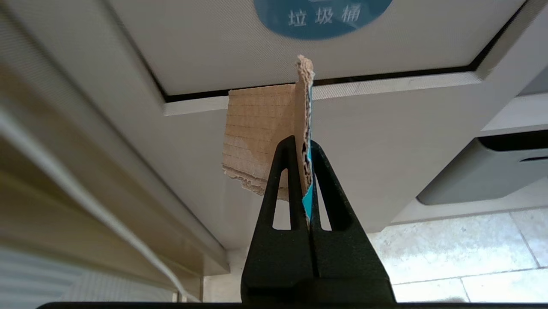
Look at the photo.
What's the distance to the spot at (144, 88) from the camera position?

0.23 metres.

What's the distance to the spot at (25, 14) from the camera position?

0.16 metres.

What's the distance to the spot at (173, 36) from the camera position?

0.20 metres.

What's the distance to the spot at (86, 226) from the camera position?

0.32 metres.

What's the distance to the spot at (81, 155) from the camera position?

0.24 metres.

What's the distance to the spot at (499, 235) from the camera position?

0.73 metres.

Give the depth of the spot at (333, 49) relative to the camera.

0.23 metres.

Between the spot at (499, 235) and the spot at (25, 14), how far is it?

0.98 metres.

